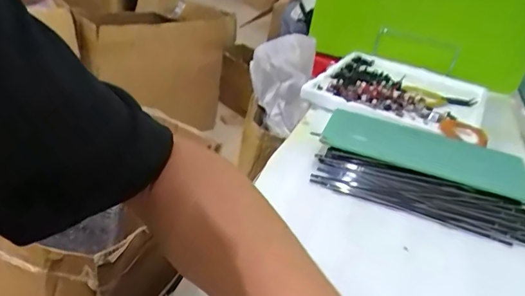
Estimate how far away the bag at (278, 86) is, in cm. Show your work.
Endpoints: (291, 33), (279, 137)
True span ≈ 19.8 cm
Apparent span = √((291 - 279)² + (137 - 33)²) = 105 px
Focal length ≈ 460 px
Distance = focal length × true span / apparent span = 460 × 19.8 / 105 = 86.7 cm
